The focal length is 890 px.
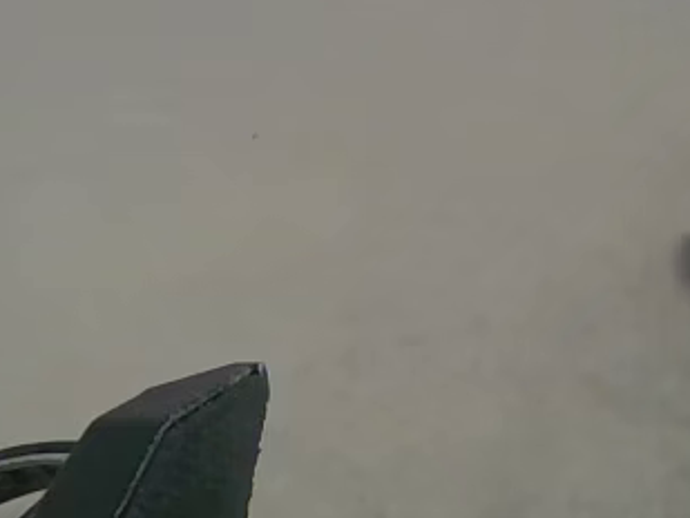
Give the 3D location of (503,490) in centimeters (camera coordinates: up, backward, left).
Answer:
(-5.0, -18.6, -3.4)

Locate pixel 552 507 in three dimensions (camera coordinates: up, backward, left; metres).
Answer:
(-0.053, -0.181, -0.044)

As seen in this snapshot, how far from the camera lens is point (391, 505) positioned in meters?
0.18

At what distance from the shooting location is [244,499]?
0.09 meters

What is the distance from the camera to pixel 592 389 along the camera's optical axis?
210mm

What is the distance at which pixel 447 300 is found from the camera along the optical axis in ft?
0.80

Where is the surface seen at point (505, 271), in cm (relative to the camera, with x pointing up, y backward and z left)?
(-0.4, -25.4, -4.7)

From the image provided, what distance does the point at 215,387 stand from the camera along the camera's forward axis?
0.09 metres

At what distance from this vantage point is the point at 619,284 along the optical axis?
24.4 cm

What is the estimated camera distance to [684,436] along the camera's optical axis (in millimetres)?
193

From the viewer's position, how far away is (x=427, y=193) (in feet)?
0.96

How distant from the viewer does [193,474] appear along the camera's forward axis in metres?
0.08
